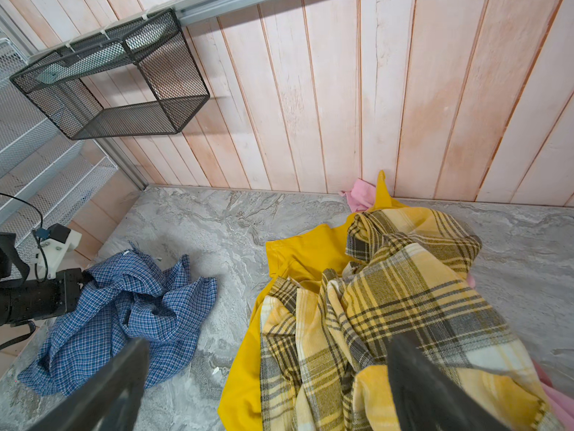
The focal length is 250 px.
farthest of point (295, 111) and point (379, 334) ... point (295, 111)
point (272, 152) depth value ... 552 mm
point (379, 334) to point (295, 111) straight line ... 372 mm
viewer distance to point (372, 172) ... 514 mm
